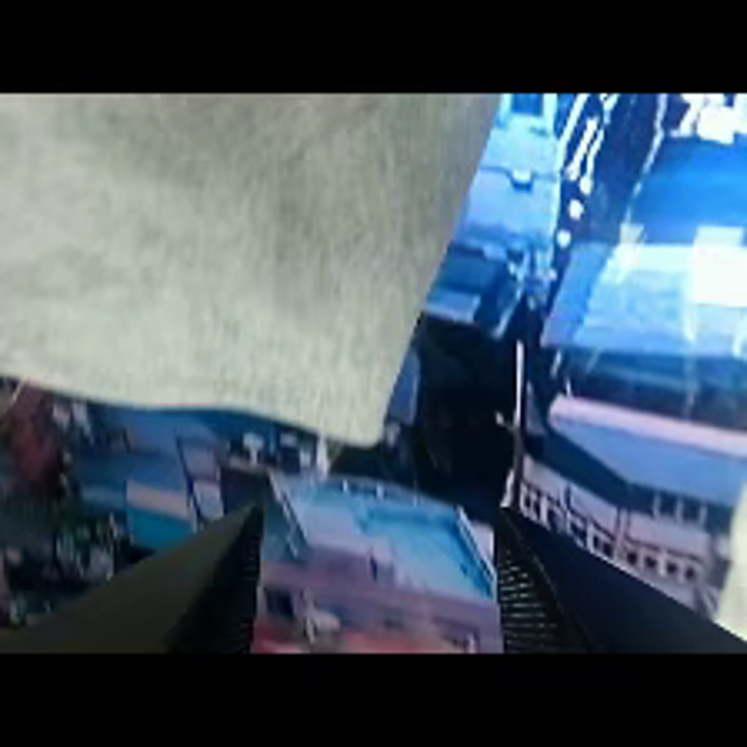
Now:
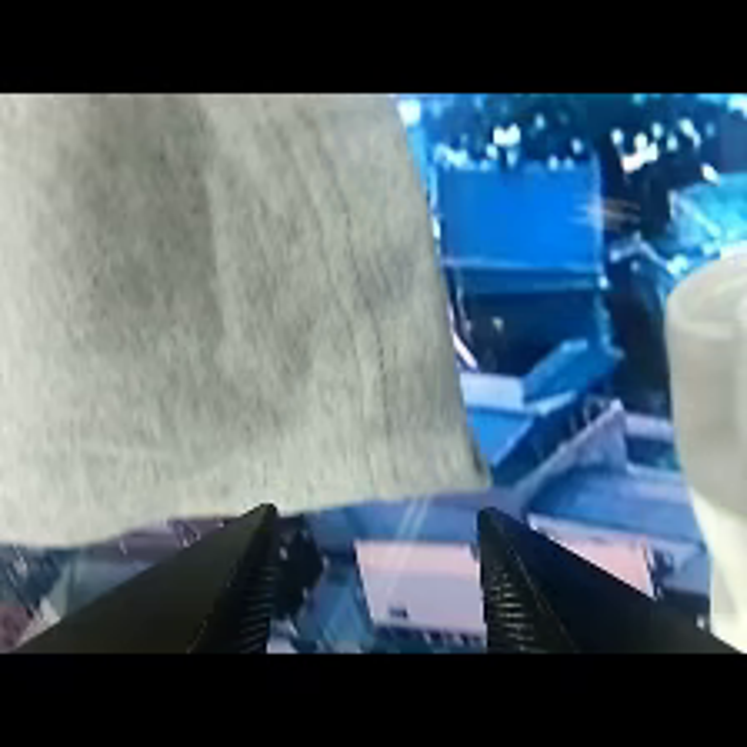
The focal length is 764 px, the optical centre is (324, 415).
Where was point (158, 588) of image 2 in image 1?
on the gripper
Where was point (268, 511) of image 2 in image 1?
on the gripper
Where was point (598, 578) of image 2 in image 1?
on the gripper
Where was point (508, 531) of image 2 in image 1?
on the gripper
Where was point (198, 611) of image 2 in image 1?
on the gripper
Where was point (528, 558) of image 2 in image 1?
on the gripper
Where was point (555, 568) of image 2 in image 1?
on the gripper
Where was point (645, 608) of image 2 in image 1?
on the gripper
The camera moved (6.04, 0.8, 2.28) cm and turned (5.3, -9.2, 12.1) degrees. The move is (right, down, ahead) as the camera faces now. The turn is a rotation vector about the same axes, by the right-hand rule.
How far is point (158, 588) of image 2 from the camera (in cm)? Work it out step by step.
Match in image 1: it moves with the camera, so can't triangulate
Estimated depth: about 11.9 cm
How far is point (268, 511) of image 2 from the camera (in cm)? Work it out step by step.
Match in image 1: it moves with the camera, so can't triangulate
Estimated depth: about 16.1 cm
